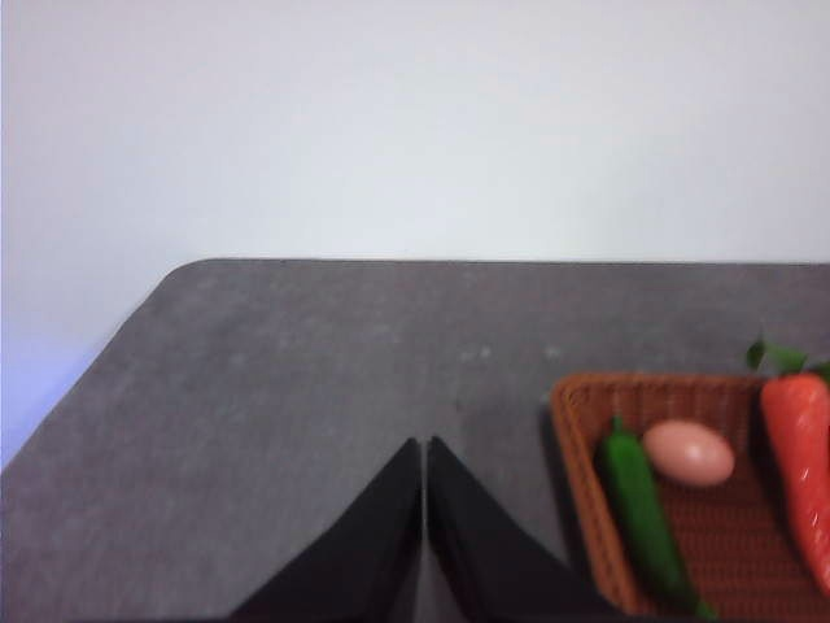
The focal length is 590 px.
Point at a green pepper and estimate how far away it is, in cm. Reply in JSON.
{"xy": [640, 506], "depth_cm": 37.4}
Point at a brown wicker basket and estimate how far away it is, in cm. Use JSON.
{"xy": [577, 480], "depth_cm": 36.1}
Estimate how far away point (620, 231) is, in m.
0.780
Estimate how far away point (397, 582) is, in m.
0.090
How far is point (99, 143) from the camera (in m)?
0.708
